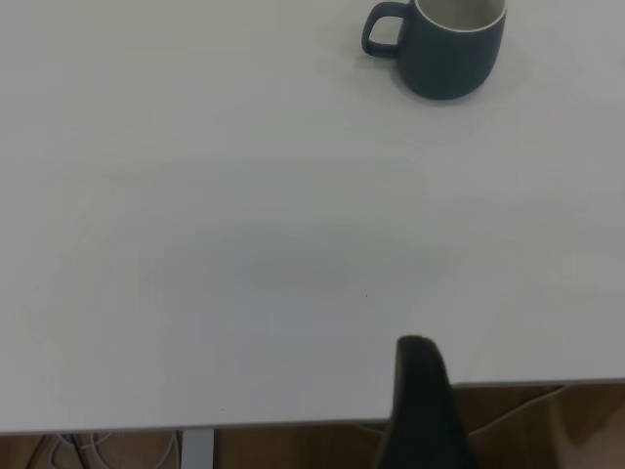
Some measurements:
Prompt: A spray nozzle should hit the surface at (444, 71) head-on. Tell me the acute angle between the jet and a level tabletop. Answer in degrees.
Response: 3 deg

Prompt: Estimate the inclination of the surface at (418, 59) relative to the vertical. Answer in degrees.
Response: 3 deg

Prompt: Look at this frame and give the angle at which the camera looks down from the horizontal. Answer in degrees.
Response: 63 deg

